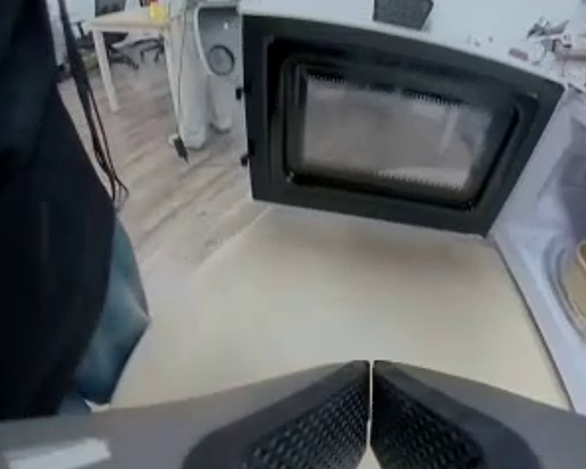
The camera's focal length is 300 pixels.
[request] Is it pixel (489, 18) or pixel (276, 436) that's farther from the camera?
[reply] Pixel (489, 18).
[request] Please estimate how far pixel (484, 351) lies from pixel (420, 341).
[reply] Approximately 7.3 cm.
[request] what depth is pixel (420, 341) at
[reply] Maybe 28.7 cm.
